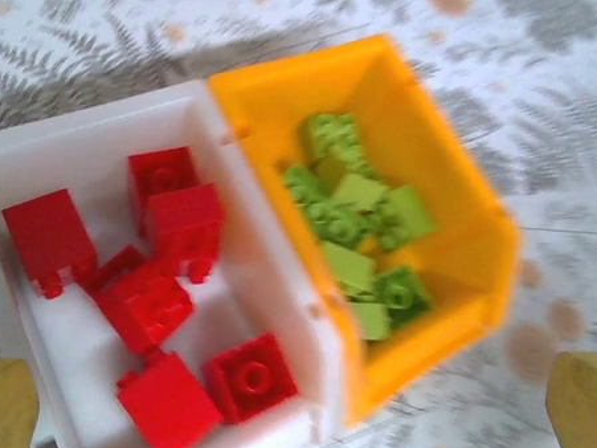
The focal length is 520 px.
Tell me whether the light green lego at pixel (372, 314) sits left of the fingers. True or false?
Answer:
False
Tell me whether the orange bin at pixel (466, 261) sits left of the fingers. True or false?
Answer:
False
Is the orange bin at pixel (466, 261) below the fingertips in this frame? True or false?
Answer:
False.
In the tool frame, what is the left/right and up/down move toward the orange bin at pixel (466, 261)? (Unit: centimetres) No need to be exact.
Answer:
It's 11cm right and 10cm down in the gripper's frame.
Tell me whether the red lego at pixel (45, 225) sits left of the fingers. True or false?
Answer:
True
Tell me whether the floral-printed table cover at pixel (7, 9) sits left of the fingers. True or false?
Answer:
True
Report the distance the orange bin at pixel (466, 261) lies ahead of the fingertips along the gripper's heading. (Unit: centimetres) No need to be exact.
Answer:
18cm along the approach axis.
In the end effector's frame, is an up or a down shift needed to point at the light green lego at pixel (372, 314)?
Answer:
Move down.
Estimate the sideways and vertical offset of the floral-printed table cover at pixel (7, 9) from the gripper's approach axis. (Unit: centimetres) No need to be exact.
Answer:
Shift 18cm left and 3cm up.
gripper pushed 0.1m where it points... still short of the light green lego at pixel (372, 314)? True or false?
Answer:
True
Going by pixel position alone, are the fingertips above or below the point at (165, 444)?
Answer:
The fingertips appear above the point at (165, 444) in the picture.
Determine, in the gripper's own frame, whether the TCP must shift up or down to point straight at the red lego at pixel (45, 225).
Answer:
For pointing at the red lego at pixel (45, 225), the required vertical shift in gripper coordinates is down.
